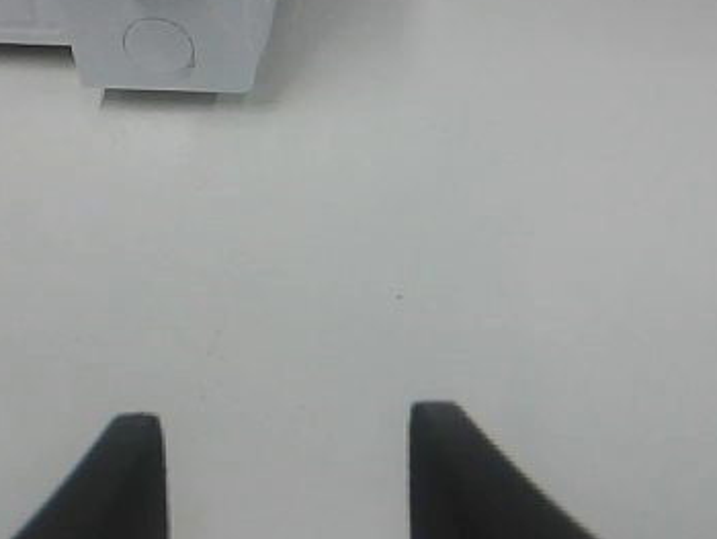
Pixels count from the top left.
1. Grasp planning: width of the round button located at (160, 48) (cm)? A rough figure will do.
Just about 3 centimeters.
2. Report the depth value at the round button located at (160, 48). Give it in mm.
509 millimeters, roughly.
